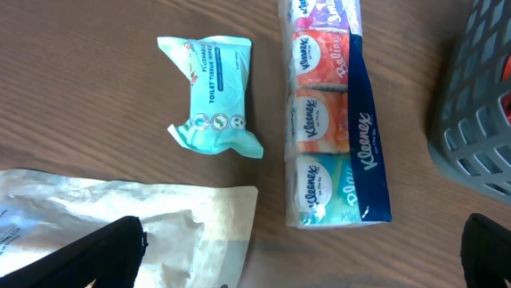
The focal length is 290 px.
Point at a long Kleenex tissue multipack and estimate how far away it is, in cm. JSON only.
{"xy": [336, 184], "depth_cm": 20.9}
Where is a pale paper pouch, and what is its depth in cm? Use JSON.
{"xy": [52, 208], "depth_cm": 22.4}
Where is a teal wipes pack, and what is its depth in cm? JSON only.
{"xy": [212, 59], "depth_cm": 24.9}
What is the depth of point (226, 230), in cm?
23.1
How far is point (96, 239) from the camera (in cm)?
7.6
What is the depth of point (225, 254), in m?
0.218
